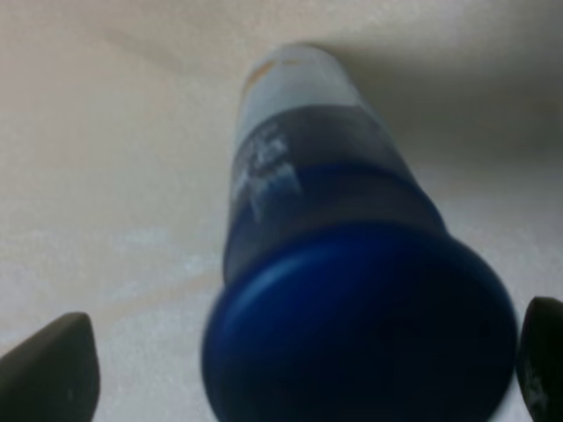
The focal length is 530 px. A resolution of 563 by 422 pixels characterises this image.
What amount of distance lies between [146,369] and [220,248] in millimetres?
87

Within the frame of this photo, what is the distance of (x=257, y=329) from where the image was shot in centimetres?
8.6

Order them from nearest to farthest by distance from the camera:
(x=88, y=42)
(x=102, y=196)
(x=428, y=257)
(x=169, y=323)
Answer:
(x=428, y=257), (x=88, y=42), (x=102, y=196), (x=169, y=323)

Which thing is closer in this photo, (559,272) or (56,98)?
(56,98)

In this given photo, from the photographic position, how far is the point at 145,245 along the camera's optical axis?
0.885 ft

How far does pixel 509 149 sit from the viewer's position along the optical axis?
0.840ft

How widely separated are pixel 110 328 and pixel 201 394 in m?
0.065

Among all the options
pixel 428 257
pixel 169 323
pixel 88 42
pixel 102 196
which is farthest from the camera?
pixel 169 323

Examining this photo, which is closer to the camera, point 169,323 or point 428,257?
point 428,257

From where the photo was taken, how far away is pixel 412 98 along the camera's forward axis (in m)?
0.244

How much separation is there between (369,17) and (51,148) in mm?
154

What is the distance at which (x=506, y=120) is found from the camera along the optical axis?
0.250m

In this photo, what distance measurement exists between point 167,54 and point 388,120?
103mm

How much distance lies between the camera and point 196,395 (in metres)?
0.309

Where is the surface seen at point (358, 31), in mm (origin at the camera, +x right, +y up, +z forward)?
(34, 76, 232)

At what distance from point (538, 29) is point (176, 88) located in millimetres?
160

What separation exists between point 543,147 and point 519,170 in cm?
1.5

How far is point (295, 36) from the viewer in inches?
9.12

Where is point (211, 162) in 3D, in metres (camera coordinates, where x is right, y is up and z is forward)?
(-0.033, 0.022, 0.253)

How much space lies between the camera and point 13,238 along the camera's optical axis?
266 mm

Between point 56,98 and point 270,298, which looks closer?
point 270,298

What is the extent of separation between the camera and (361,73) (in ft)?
0.785

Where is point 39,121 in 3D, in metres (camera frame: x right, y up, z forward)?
(-0.108, 0.039, 0.243)
